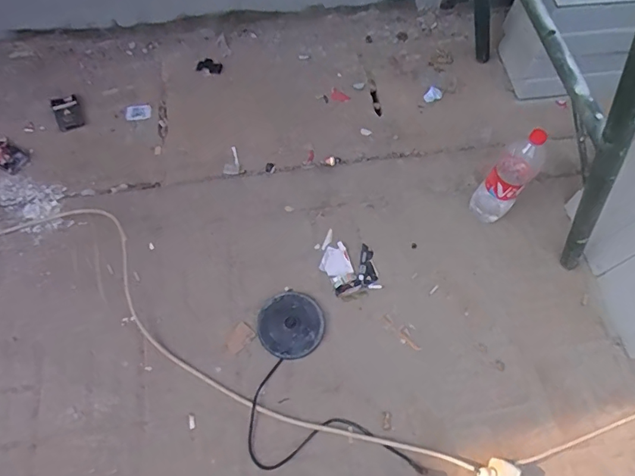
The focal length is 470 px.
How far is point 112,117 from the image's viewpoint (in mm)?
1288

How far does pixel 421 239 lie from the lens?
116.7cm

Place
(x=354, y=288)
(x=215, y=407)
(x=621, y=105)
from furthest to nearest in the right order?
(x=354, y=288), (x=215, y=407), (x=621, y=105)

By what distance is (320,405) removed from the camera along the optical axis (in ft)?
3.314

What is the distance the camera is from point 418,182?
1220mm

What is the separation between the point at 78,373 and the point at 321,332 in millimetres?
528

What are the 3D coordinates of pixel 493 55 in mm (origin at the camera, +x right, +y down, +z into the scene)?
(503, -523, 1345)

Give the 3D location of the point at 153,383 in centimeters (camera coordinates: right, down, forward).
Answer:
(-35.2, 31.2, 101.6)

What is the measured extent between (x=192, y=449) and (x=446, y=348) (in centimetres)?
58.5

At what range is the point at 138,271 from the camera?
3.668 feet

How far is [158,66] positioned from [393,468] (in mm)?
1190

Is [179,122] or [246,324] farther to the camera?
[179,122]

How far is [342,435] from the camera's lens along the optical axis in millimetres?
988

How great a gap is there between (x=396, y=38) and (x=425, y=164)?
40.5 cm

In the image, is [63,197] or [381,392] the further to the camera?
[63,197]

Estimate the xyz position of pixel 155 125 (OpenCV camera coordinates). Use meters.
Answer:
(-0.443, -0.309, 1.298)

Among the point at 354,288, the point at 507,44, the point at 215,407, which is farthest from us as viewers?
the point at 507,44

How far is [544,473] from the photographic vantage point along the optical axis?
97.3cm

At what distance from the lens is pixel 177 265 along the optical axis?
3.723 ft

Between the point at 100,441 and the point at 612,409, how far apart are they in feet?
3.530

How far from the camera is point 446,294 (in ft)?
3.647

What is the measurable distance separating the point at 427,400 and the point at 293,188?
59.9 cm
